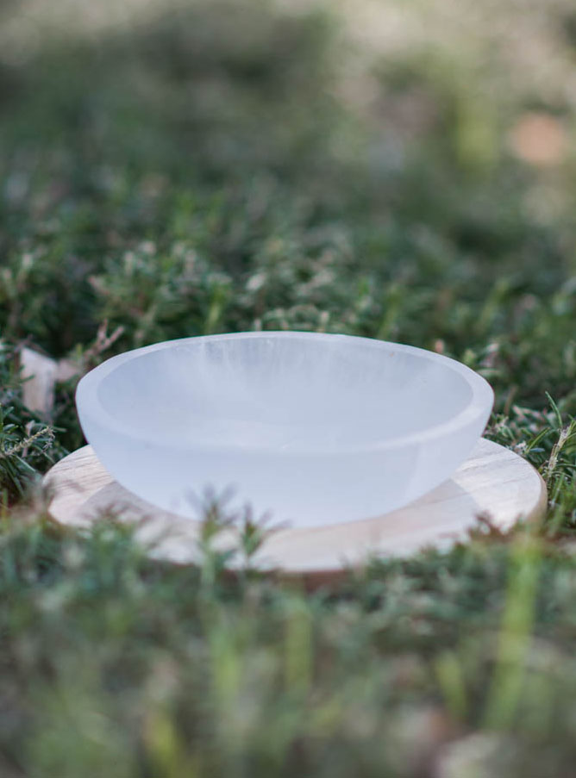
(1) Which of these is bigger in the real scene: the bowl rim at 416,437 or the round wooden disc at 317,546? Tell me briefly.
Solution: The round wooden disc, by longest dimension.
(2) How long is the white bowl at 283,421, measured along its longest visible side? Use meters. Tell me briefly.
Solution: It measures roughly 0.144 metres.
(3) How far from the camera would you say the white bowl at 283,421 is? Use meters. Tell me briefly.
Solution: Depth: 0.518 metres.
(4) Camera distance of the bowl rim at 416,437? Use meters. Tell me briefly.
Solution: Estimated at 0.434 metres.
